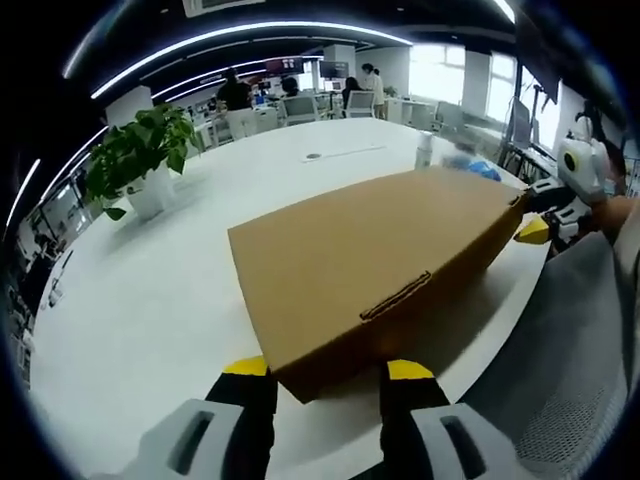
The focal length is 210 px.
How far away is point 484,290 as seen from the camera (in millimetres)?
224

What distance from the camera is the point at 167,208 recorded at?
1.416 ft

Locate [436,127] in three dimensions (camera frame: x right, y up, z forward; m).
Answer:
(2.164, 2.693, 3.228)

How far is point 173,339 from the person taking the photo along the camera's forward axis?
0.641ft

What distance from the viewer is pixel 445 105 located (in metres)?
2.405

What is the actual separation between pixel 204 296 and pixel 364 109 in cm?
326.1

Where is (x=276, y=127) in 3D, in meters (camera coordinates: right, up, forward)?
(-0.780, 1.961, 2.586)

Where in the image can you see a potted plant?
(135, 160)

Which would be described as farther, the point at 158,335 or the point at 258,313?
the point at 158,335

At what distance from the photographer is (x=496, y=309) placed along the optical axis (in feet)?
0.663

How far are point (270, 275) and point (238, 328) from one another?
5.49 inches

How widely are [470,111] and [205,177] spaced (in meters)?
4.758

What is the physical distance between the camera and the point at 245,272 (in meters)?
0.116

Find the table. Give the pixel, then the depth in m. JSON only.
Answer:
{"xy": [151, 299], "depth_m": 0.236}

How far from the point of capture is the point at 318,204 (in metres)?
0.166

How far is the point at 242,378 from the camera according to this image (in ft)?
0.261

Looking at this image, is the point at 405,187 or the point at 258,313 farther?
the point at 405,187

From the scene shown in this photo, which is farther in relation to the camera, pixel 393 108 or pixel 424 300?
pixel 393 108

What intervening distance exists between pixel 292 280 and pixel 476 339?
213mm
